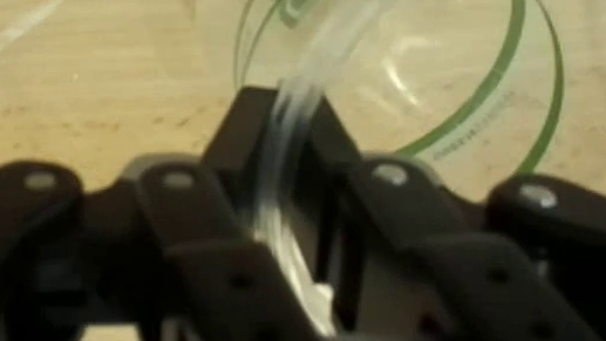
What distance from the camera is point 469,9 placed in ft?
0.905

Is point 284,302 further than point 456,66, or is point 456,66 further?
point 456,66

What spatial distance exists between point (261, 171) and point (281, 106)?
0.042ft

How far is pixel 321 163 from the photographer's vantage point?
0.137 m

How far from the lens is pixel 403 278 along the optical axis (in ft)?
0.359

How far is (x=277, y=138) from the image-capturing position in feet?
0.486

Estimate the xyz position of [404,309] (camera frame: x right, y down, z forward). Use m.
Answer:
(0.012, 0.017, 0.111)

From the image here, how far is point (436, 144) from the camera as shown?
28.7 cm

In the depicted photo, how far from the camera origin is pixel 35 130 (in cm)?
25.3

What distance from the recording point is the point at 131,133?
261mm

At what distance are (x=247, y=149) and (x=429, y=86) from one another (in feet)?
0.501

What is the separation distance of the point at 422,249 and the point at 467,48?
18.4 cm

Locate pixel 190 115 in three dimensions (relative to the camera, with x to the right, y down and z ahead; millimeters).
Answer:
(-35, -17, 264)

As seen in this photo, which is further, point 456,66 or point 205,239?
point 456,66

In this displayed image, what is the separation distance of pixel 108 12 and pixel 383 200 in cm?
15.0

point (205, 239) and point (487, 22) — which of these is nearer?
point (205, 239)

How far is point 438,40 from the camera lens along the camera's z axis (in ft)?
0.912

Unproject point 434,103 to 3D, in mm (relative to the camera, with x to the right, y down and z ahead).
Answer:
(40, -22, 284)

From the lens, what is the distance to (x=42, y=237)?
0.110 m

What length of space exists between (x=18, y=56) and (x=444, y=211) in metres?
0.164

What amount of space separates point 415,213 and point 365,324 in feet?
0.059
